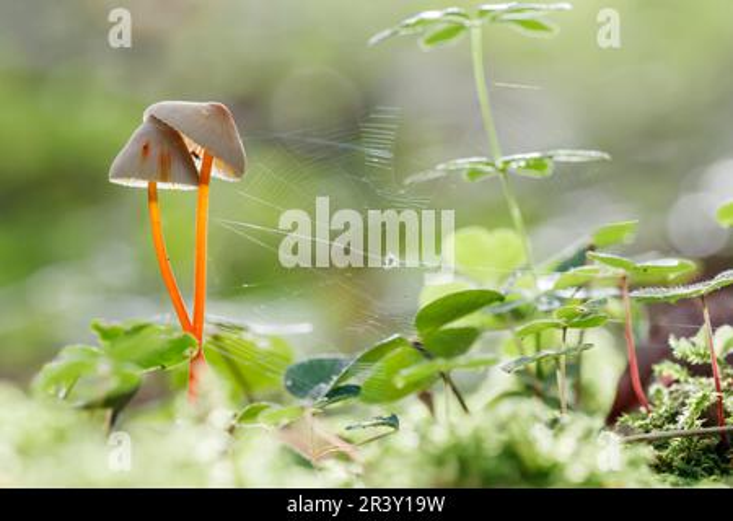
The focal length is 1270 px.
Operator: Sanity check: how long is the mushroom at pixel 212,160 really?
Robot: 56 millimetres
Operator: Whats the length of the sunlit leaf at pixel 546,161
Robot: 24 millimetres
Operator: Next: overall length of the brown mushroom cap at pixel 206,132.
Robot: 20 millimetres
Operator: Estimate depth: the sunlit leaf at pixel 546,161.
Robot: 284 millimetres
